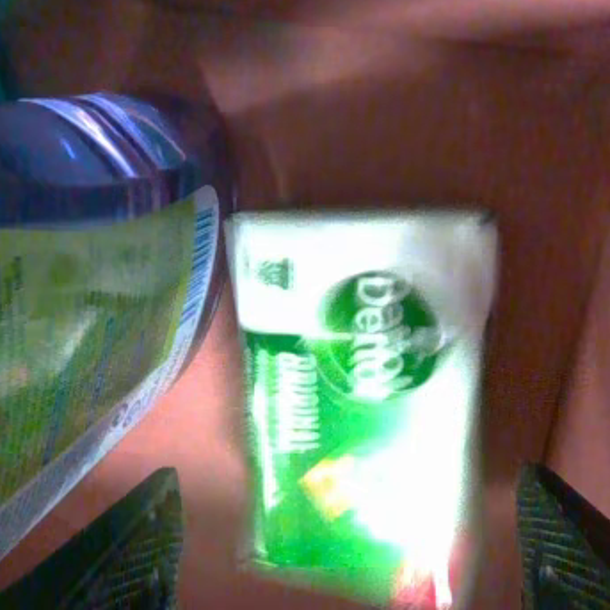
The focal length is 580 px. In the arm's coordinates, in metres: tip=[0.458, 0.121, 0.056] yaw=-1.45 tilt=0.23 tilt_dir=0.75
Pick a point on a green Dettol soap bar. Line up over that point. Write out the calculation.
Green Dettol soap bar: pixel (361, 283)
Going straight down, the gripper lands at: (353, 417)
Error right in the image ≈ 0.002 m
Error up in the image ≈ 0.029 m
Image right, in the arm's axes = (cos(yaw), sin(yaw)) = (cos(-1.45), sin(-1.45)) = (0.121, -0.993)
Image up, in the arm's axes = (-sin(yaw), cos(yaw)) = (0.993, 0.121)
Move = error right · image right + error up · image up = 0.002 · (0.121, -0.993) + 0.029 · (0.993, 0.121) = (0.029, 0.002) m
Goal = tip + move = (0.458, 0.121) + (0.029, 0.002) = (0.487, 0.123) m
Distance to move = √(0.029² + 0.002²) = 0.029 m
Lined up before the move (within 0.02 m)? 0.029 ≥ 0.02, so no
